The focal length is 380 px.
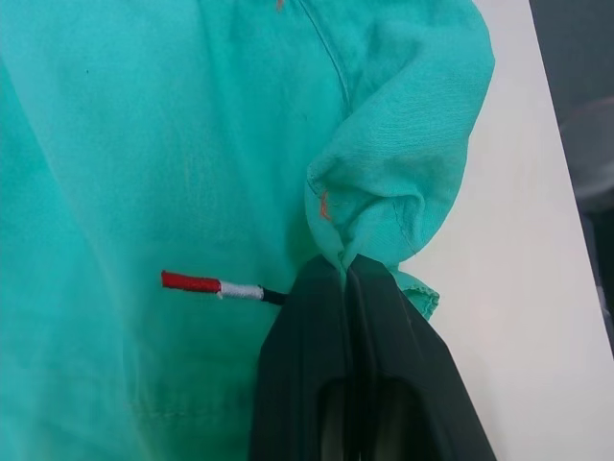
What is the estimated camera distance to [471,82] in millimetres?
98

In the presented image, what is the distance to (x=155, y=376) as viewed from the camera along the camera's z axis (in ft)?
0.268

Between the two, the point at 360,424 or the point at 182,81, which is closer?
the point at 360,424

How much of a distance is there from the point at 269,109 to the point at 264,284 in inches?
2.06

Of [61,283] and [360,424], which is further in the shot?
[61,283]

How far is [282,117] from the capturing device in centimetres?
10.9

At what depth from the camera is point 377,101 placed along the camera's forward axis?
9.3cm

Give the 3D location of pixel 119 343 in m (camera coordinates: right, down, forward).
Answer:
(-0.043, 0.026, 0.087)

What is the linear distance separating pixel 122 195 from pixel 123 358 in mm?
39

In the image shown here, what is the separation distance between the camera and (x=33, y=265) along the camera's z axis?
3.72 inches

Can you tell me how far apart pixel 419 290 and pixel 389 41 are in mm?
71

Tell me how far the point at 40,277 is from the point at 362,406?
0.277ft

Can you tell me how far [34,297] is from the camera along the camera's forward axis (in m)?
0.093

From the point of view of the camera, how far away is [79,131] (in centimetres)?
9.6

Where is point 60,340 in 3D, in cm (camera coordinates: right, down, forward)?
(-6.0, 2.6, 9.0)

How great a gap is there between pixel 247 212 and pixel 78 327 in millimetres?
49

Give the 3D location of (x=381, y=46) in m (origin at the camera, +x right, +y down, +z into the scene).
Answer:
(0.022, -0.054, 0.110)

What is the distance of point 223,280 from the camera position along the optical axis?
3.44 inches

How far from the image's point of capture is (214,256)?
91 mm

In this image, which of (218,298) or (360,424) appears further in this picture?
(218,298)

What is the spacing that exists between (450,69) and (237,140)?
59 mm
